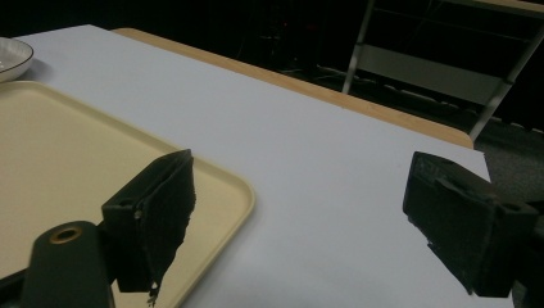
Would you say pixel <213, 62> or pixel <230, 214> is farther from the camera? pixel <213, 62>
Would you say pixel <91, 31> or pixel <134, 121> is farther from the camera? pixel <91, 31>
Would you say pixel <510, 272> or pixel <266, 32> is farther from the camera? pixel <266, 32>
Range to pixel <127, 40>? Roughly is fine. Write numbers in words. fifty-seven centimetres
